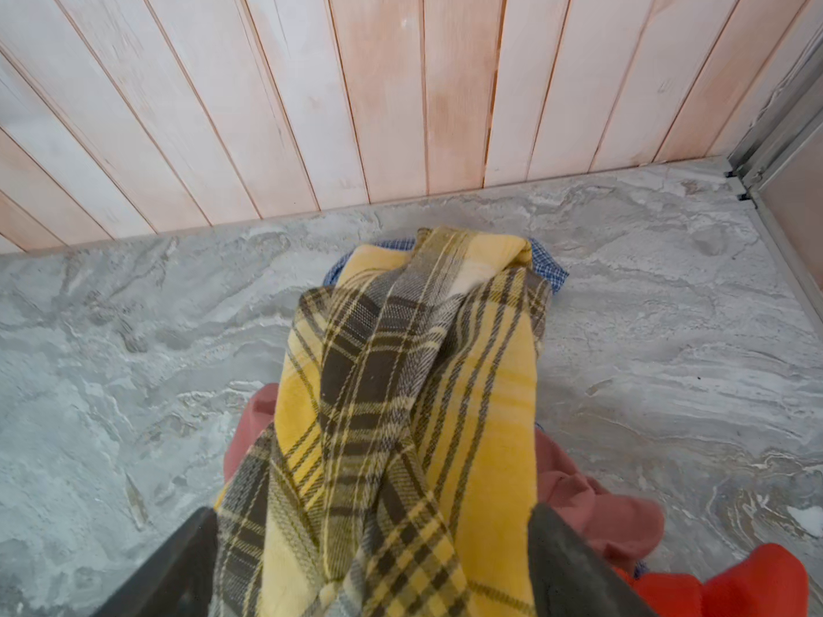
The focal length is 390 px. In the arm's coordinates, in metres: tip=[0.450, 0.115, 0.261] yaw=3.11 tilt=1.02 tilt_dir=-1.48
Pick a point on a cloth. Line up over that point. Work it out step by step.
Cloth: pixel (373, 511)
Where the gripper would land: (390, 534)
Offset right in the image: about -0.006 m
Offset up in the image: about 0.007 m
Image right, in the arm's axes = (cos(yaw), sin(yaw)) = (cos(3.11), sin(3.11)) = (-1.000, 0.032)
Image up, in the arm's axes = (-sin(yaw), cos(yaw)) = (-0.032, -1.000)
Move = offset right * image right + offset up * image up = -0.006 * (-1.000, 0.032) + 0.007 * (-0.032, -1.000) = (0.006, -0.007) m
New position = tip + move = (0.450, 0.115) + (0.006, -0.007) = (0.456, 0.108) m
Distance to move = sqrt(0.006^2 + (-0.007)^2) = 0.009 m
Lined up before the move (within 0.02 m)? 0.009 < 0.02, so yes
